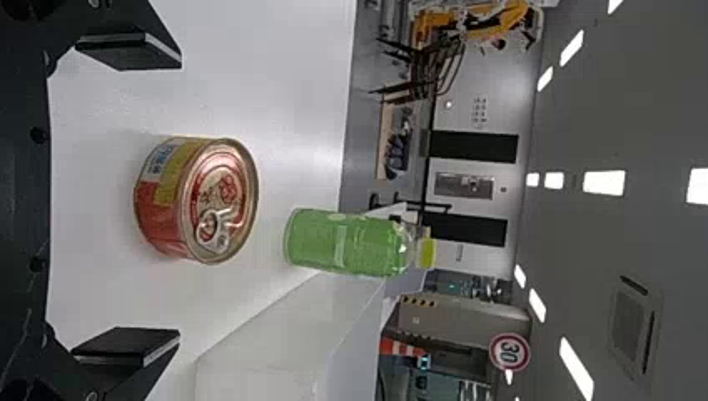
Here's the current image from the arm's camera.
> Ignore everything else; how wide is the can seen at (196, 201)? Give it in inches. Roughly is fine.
3 in
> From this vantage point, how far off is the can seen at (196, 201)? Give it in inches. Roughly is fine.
8 in
